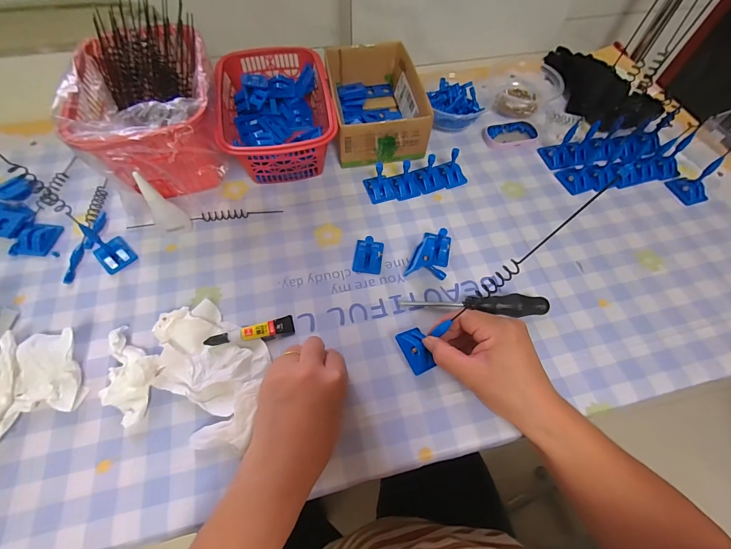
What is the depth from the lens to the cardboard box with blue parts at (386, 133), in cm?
49.2
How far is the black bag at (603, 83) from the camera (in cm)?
55.5
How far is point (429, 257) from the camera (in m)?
0.38
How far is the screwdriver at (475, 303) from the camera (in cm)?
36.4
